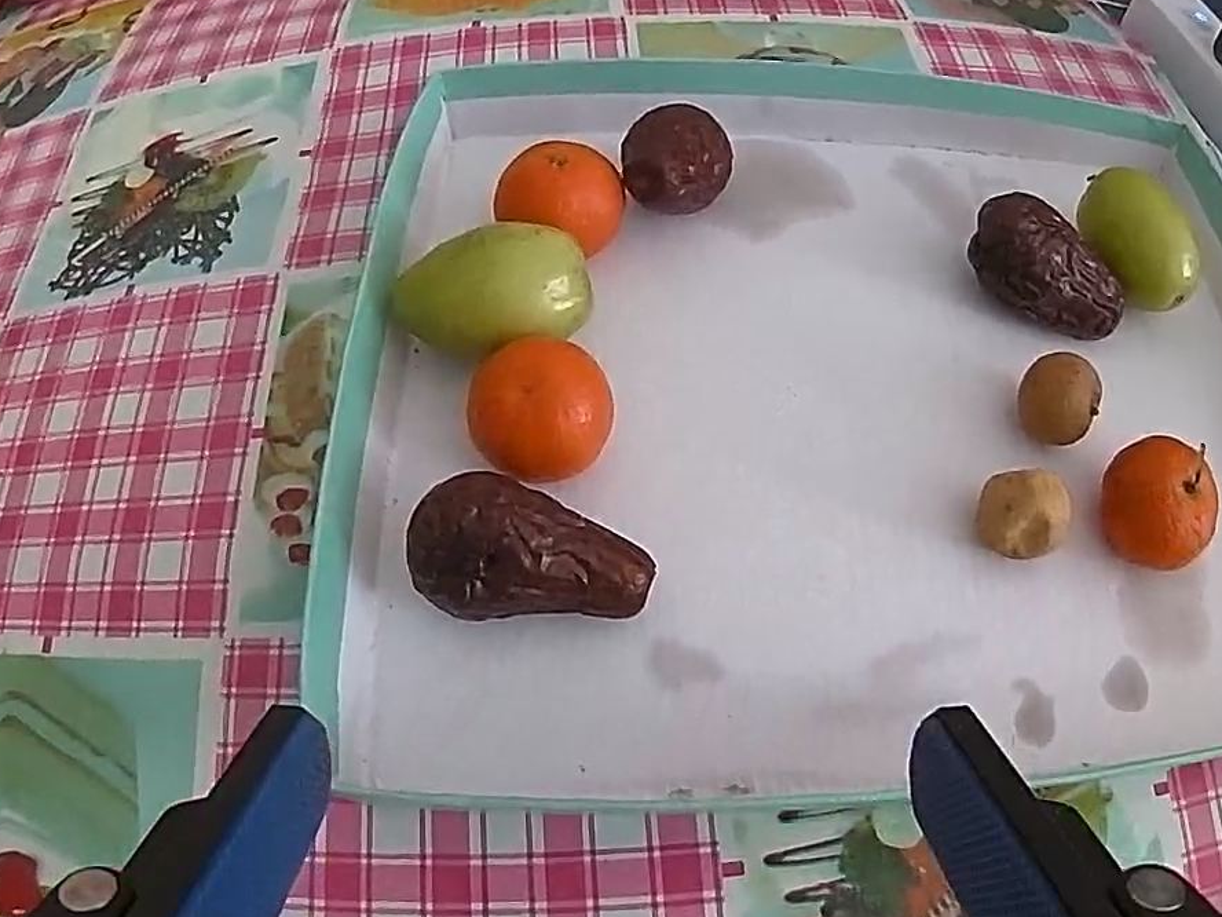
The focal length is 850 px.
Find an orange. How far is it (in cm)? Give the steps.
Pixel: (537, 405)
Edge pixels: (467, 408), (613, 408)
Apparent span = 613 − 467 = 146 px
True span ≈ 3.4 cm
Distance = focal length × true span ÷ apparent span = 850 × 3.4 ÷ 146 = 19.8 cm
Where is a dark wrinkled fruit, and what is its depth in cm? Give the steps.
Pixel: (491, 547)
Edge pixels: (405, 547), (632, 543)
Apparent span = √((632 − 405)² + (547 − 543)²) = 227 px
True span ≈ 5.0 cm
Distance = focal length × true span ÷ apparent span = 850 × 5.0 ÷ 227 = 18.7 cm
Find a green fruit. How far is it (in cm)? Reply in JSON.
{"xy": [498, 280], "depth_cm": 20.2}
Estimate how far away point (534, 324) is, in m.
0.205
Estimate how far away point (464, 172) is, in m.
0.267
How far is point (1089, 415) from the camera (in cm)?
19.9
